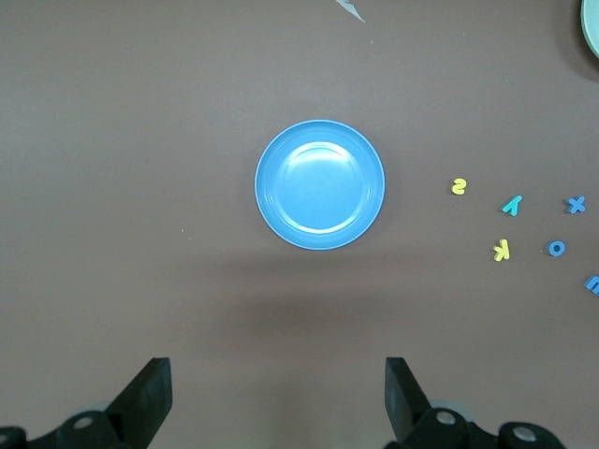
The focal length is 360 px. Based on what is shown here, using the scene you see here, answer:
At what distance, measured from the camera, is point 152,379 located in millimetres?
131

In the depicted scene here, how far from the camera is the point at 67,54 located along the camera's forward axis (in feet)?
1.816

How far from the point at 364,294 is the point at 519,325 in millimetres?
267

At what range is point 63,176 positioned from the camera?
582mm

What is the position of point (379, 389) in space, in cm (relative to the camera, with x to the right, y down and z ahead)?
(13.3, 27.8, 62.4)

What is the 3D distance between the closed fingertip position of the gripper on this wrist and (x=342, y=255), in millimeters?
434

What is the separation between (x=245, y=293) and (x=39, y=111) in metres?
0.435

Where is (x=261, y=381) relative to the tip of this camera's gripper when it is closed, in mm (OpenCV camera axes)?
(-61, 203, 463)

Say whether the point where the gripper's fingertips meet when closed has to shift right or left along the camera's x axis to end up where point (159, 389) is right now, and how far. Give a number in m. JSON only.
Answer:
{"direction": "left", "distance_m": 0.044}

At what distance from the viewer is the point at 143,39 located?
548mm

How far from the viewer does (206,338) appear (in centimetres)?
61.8

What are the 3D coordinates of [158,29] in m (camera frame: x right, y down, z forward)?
(-0.218, -0.302, 0.545)

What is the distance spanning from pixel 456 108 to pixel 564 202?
0.756ft

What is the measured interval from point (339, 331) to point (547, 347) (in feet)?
1.160

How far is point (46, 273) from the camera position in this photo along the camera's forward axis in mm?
607

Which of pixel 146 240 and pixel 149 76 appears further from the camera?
pixel 146 240

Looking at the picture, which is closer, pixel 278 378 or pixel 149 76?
pixel 149 76

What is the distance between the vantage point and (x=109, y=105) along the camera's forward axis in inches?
22.19

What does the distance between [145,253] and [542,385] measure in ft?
2.329

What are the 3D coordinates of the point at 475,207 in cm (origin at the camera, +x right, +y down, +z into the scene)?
(27.6, -3.4, 57.4)

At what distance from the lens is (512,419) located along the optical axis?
24.67 inches

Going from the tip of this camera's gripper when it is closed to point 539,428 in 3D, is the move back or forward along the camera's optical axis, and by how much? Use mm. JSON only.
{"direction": "back", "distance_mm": 68}

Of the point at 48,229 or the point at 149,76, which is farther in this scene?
the point at 48,229

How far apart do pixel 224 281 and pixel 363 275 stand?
230 mm

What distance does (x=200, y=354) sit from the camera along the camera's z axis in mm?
622
